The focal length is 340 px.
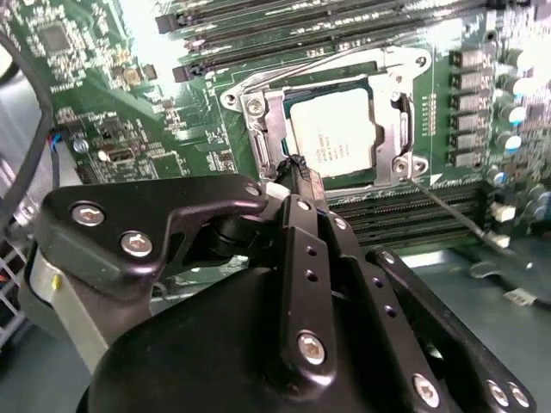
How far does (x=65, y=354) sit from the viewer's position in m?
0.212

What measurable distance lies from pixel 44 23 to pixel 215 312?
0.167 meters

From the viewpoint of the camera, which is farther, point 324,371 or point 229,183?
point 229,183

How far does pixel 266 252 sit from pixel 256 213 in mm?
13

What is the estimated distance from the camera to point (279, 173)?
16.9 cm

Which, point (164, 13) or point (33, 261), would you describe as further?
point (164, 13)

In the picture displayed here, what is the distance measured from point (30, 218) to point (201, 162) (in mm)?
132

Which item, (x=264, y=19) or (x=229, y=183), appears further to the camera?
(x=264, y=19)

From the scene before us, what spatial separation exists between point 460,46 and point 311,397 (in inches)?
6.59

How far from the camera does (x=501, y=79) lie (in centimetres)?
16.7

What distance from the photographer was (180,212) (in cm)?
8.9

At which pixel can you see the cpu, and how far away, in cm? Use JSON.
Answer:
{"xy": [334, 134], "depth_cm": 17.4}

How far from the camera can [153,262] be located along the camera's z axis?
71mm

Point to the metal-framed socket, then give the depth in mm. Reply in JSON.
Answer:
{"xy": [258, 143], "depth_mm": 179}

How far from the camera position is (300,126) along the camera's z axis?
17.3 cm

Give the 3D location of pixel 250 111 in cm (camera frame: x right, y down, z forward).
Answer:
(-1.2, -4.6, 17.1)

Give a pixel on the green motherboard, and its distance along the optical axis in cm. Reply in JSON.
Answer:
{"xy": [77, 77], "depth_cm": 16.9}

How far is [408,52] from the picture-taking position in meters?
0.160

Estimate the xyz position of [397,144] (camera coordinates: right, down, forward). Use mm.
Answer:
(62, -30, 171)

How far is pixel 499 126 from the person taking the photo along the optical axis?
17.9 centimetres
